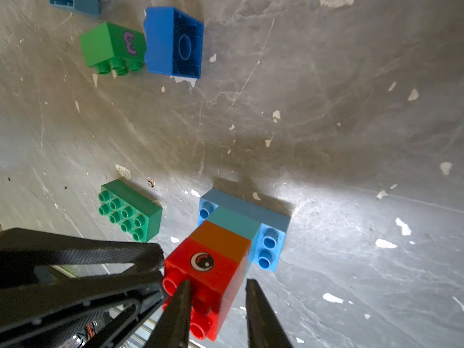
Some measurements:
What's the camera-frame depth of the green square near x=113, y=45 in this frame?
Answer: 5.4 in
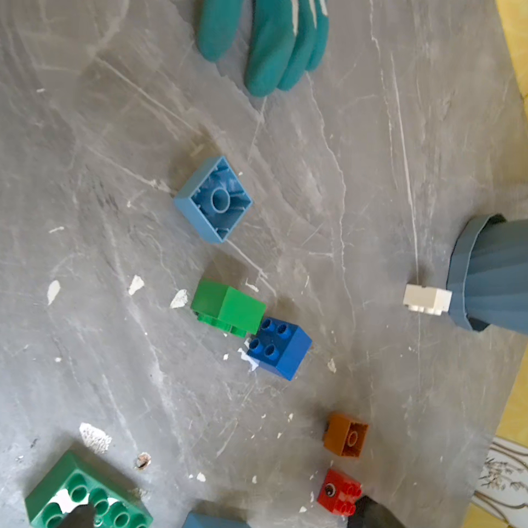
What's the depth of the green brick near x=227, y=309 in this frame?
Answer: 8.2 in
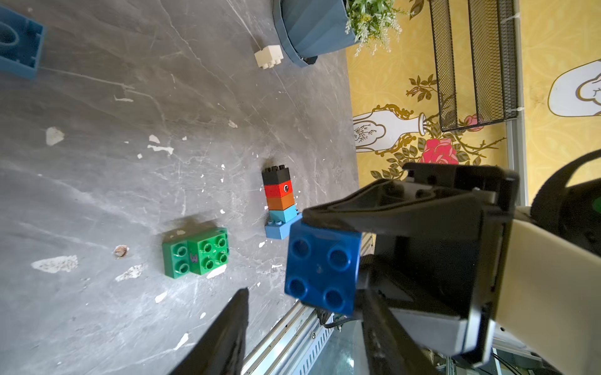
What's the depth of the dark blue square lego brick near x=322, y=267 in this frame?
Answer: 3.8 in
